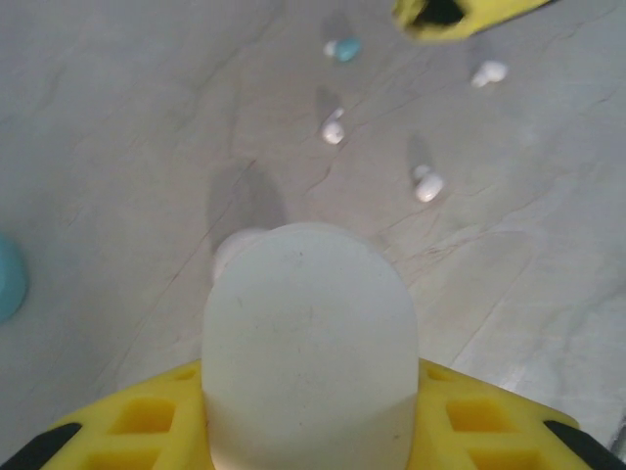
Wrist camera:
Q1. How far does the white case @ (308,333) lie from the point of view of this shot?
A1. Somewhere near 6.5 centimetres.

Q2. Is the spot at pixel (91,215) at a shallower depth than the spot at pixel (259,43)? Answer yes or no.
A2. Yes.

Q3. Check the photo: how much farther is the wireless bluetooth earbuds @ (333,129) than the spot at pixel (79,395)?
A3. The wireless bluetooth earbuds @ (333,129) sits 6.8 centimetres further back.

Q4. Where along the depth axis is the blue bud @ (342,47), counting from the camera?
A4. Its depth is about 31.1 centimetres.

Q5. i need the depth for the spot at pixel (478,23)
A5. Roughly 13.7 centimetres from the viewpoint.

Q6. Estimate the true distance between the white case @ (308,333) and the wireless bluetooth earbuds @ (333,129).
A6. roughly 23.4 centimetres

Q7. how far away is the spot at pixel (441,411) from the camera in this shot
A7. 6.3 centimetres from the camera.

